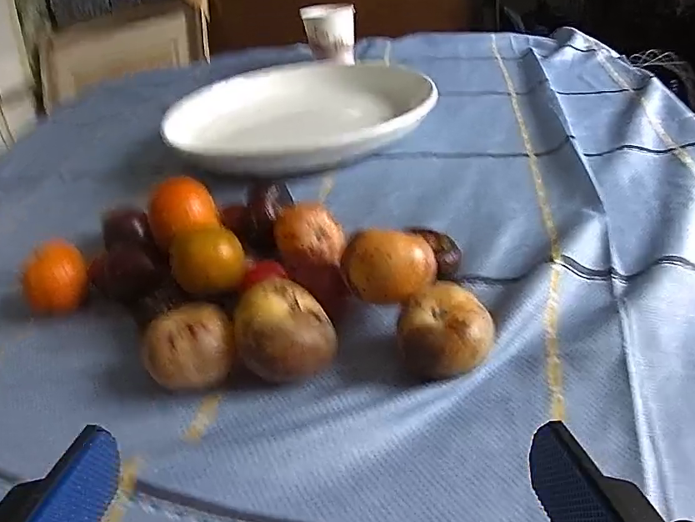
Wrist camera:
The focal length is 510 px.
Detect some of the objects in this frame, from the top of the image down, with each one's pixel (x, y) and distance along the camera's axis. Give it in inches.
white paper cup: [329, 28], 24.5 in
white plate: [298, 118], 19.7 in
brown potato: [304, 233], 11.1 in
brown potato: [380, 267], 9.0 in
brown potato: [443, 331], 8.2 in
brown potato: [282, 334], 8.3 in
brown potato: [189, 347], 8.3 in

